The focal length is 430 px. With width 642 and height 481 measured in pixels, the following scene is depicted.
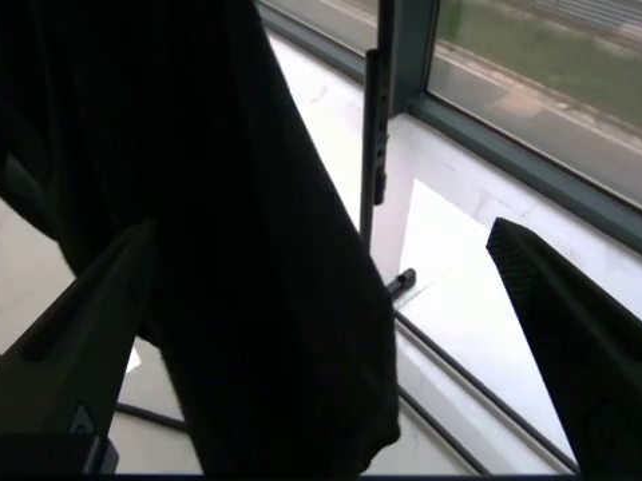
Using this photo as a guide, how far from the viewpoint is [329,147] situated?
5.204 ft

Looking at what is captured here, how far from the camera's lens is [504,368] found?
1.082m

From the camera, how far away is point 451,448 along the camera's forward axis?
98.0 centimetres

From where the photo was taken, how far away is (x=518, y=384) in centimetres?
105.9

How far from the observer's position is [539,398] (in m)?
1.036

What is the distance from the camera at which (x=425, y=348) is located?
3.686ft

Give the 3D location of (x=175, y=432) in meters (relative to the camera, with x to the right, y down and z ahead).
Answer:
(-0.345, 0.456, 0.999)

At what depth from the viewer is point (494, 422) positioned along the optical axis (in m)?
1.009

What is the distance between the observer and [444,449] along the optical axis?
978 mm

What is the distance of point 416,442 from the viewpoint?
0.991 meters

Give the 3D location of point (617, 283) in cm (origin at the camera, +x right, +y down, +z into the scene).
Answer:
(79.0, 11.7, 120.9)
